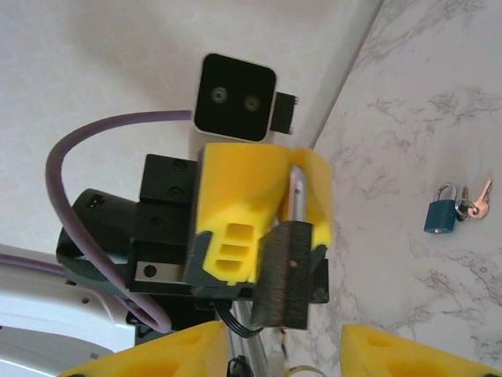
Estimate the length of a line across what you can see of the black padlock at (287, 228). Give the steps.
Real span ≈ 4.7 cm
Edges: (278, 327), (294, 166)
Apparent span = sqrt((294 - 278)^2 + (327 - 166)^2) = 162 px
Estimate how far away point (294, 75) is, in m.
0.680
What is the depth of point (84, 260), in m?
0.219
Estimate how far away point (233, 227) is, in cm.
12.0
